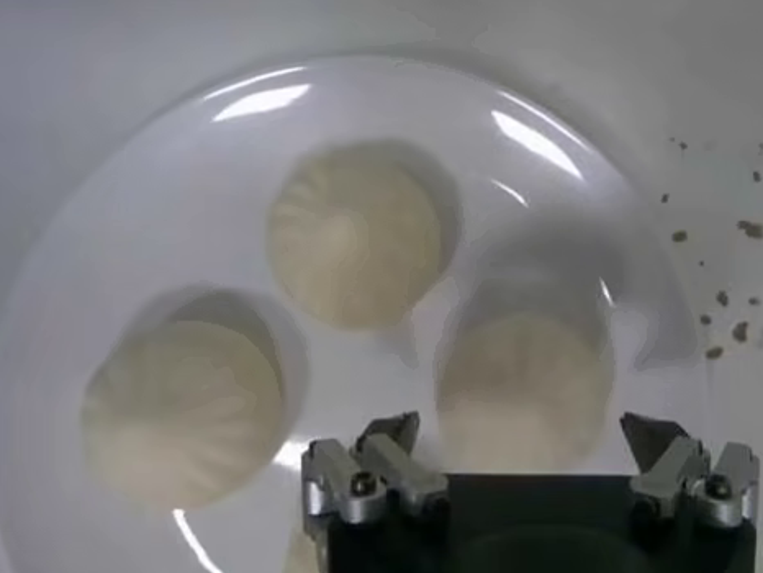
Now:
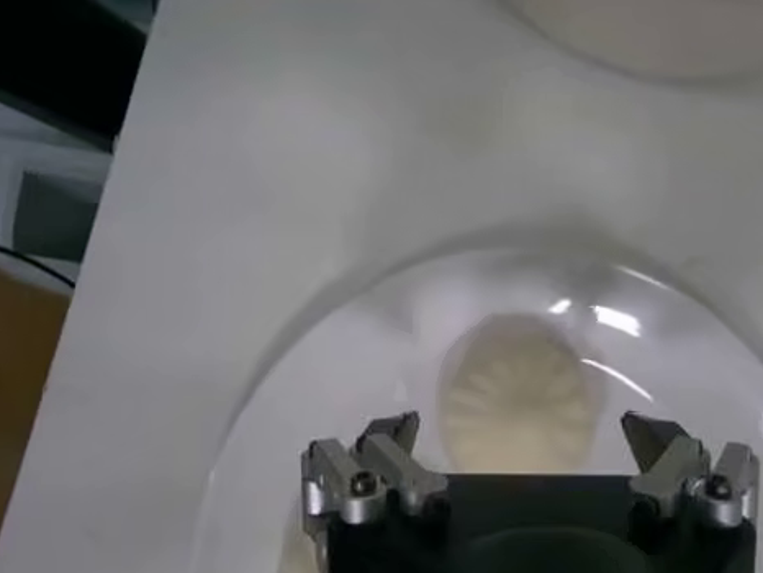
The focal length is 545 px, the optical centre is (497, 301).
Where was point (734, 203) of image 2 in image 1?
[607, 22]
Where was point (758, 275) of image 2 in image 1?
[634, 99]
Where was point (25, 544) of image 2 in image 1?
out of view
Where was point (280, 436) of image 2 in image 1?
[95, 272]
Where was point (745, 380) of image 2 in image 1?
[613, 203]
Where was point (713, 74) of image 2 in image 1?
out of view
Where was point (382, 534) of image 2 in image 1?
on the gripper
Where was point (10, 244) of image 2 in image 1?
out of view
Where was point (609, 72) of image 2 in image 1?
out of view
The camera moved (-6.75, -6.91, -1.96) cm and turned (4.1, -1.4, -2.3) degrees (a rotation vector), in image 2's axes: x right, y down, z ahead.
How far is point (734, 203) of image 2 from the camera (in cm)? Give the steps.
In image 1: (607, 22)
Lens distortion: small
Corrected for the turn = (607, 22) rotated by (-4.1, 1.4, 2.3) degrees = (627, 73)
Shift in y = 73 - 203 = -130 px
Pixels from centre = 73 - 301 = -228 px
Depth = (focal length * move down - pixels from centre * move ahead) / shift = (545 * (-6.91) - (-228) * (-1.96)) / (-130) = (-3765.95 - 446.88) / (-130) = -4212.83 / (-130) = 32.4 cm
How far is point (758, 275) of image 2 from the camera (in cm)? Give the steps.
In image 1: (634, 99)
Lens distortion: small
Corrected for the turn = (634, 99) rotated by (-4.1, 1.4, 2.3) degrees = (652, 147)
Shift in y = 147 - 275 = -128 px
Pixels from centre = 147 - 301 = -154 px
Depth = (focal length * move down - pixels from centre * move ahead) / shift = (545 * (-6.91) - (-154) * (-1.96)) / (-128) = (-3765.95 - 301.84) / (-128) = -4067.79 / (-128) = 31.8 cm
